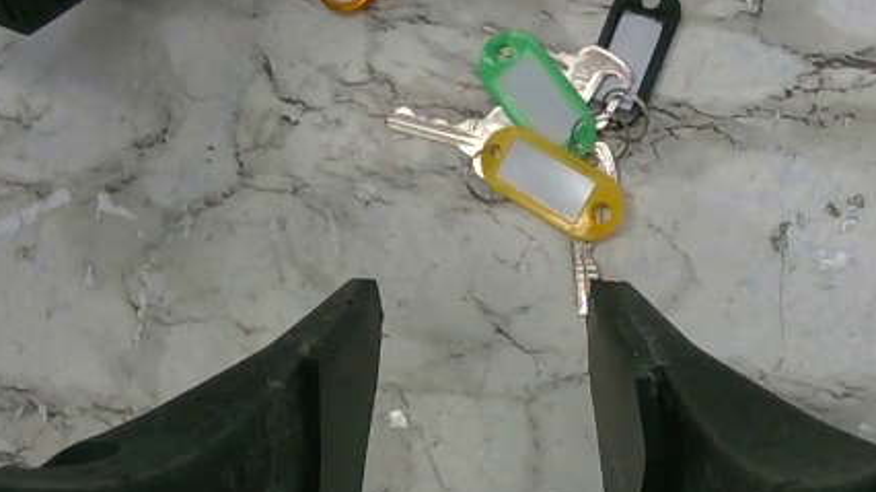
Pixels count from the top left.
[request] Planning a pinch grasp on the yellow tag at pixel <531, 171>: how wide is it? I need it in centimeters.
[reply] 2.2 cm
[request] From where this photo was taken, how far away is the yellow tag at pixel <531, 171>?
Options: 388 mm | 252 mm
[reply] 252 mm
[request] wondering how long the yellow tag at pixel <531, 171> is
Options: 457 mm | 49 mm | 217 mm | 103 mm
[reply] 49 mm
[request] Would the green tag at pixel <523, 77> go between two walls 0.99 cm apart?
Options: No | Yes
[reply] No
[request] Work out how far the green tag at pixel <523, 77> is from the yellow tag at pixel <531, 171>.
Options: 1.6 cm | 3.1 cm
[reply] 3.1 cm
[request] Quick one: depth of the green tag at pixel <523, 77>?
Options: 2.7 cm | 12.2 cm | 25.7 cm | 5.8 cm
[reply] 25.7 cm
